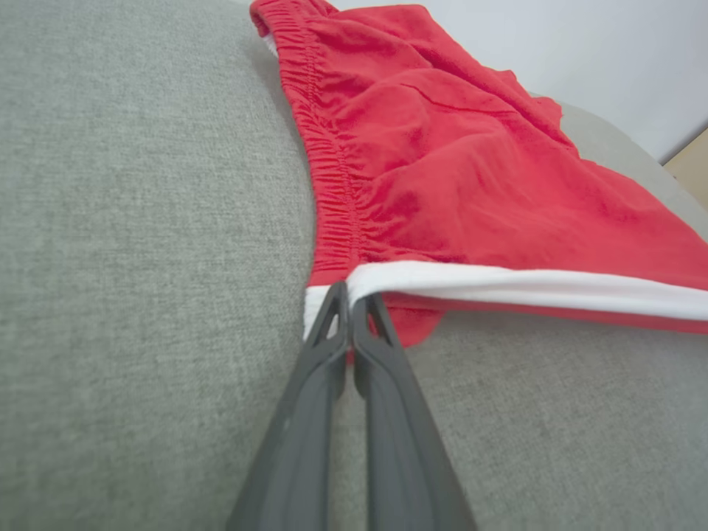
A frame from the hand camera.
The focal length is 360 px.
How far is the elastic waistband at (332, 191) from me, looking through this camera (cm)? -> 13.9 cm
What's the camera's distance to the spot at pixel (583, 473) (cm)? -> 12.4 cm
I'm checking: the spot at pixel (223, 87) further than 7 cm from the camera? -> yes
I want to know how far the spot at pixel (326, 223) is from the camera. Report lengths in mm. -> 130 mm
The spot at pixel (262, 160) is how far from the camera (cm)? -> 13.7 cm
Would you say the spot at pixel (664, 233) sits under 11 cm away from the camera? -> no
